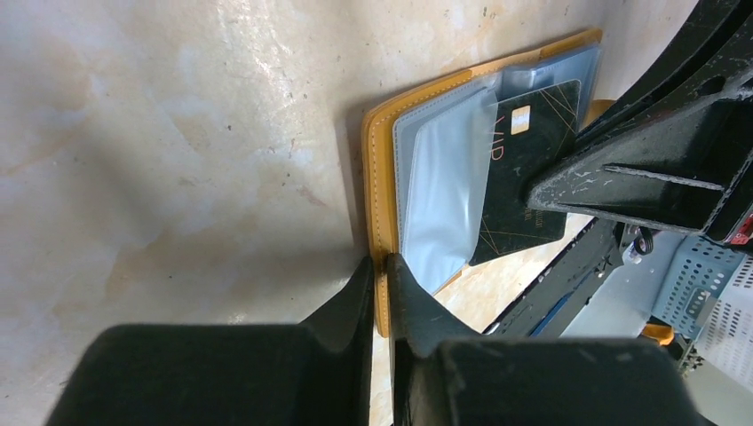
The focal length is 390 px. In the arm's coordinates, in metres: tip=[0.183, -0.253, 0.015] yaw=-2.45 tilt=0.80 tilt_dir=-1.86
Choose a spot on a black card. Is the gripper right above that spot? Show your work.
Black card: pixel (537, 115)
Going straight down, the gripper lands at: (374, 257)
Offset right in the image ≈ 0.077 m
Offset up in the image ≈ 0.049 m
Image right, in the arm's axes = (cos(yaw), sin(yaw)) = (cos(-2.45), sin(-2.45)) = (-0.770, -0.638)
Image up, in the arm's axes = (-sin(yaw), cos(yaw)) = (0.638, -0.770)
Move = offset right × image right + offset up × image up = 0.077 × (-0.770, -0.638) + 0.049 × (0.638, -0.770) = (-0.028, -0.087) m
New position = tip + move = (0.183, -0.253) + (-0.028, -0.087) = (0.155, -0.340) m
Distance to move = √((-0.028)² + (-0.087)²) = 0.091 m
Lined up (within 0.02 m)? 0.091 ≥ 0.02, so no
